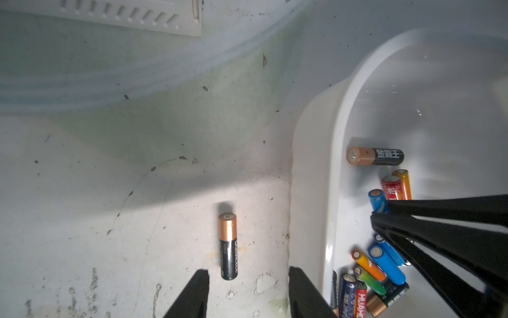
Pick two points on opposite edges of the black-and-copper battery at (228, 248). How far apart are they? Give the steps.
Physical span: about 5.0 cm
Edges: (227, 212), (229, 279)
Apparent span = sqrt((229 - 227)^2 + (279 - 212)^2) = 67 px
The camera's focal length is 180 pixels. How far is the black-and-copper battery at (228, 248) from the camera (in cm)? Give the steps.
Depth = focal length * physical span / apparent span = 180 * 5.0 / 67 = 13.4 cm
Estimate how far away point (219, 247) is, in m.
0.147
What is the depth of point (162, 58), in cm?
11.5
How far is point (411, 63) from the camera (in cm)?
9.5
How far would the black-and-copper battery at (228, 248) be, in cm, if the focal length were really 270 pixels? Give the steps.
Depth = focal length * physical span / apparent span = 270 * 5.0 / 67 = 20.1 cm
